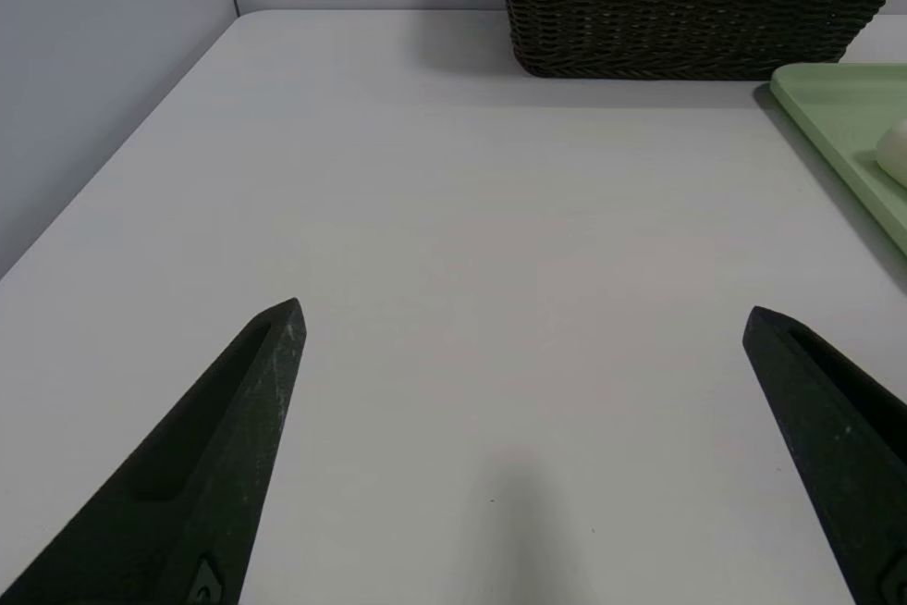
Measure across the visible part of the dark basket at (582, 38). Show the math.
Real size ≈ 23.6 cm
Edge pixels: (513, 40), (851, 40)
Apparent size = 851 − 513 = 338 px
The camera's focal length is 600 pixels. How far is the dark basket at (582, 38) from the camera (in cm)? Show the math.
Distance = focal length × real size ÷ apparent size = 600 × 23.6 ÷ 338 = 41.9 cm
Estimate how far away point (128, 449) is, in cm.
20.9
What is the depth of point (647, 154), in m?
0.361
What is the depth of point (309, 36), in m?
0.511
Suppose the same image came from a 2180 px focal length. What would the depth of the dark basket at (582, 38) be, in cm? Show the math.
Distance = focal length × real size ÷ apparent size = 2180 × 23.6 ÷ 338 = 152.2 cm
